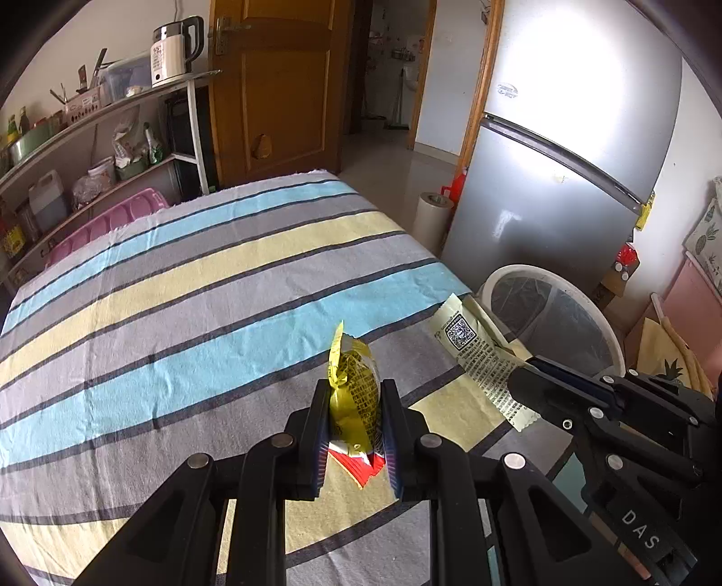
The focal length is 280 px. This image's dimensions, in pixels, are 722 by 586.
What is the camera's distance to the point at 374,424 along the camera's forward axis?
102 millimetres

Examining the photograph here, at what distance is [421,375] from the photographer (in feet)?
0.575

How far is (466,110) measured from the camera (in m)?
1.691

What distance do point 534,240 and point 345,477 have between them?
743mm

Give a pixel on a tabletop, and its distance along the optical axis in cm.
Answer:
[181, 280], 21.5 cm

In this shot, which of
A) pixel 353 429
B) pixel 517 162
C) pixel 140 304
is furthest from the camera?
pixel 517 162

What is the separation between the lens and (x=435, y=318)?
0.151 meters

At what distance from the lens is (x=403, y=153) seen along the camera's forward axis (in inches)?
84.73

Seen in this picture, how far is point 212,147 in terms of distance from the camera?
2.877 ft

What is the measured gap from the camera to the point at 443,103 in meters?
1.773

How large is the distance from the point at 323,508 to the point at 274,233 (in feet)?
0.808

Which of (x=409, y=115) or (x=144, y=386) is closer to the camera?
(x=144, y=386)

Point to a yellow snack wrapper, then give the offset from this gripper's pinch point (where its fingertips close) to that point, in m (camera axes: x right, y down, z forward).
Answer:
(354, 388), offset (-0.001, -0.008, -0.030)

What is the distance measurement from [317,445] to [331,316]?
13.0 cm

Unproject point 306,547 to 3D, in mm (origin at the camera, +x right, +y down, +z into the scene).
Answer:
(-26, 117, 102)

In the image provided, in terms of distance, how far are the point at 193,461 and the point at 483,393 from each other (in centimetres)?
17.0

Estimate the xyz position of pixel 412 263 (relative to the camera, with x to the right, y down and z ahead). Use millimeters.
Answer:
(50, -47, 249)

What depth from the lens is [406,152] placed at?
2.179m

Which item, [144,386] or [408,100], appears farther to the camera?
[408,100]
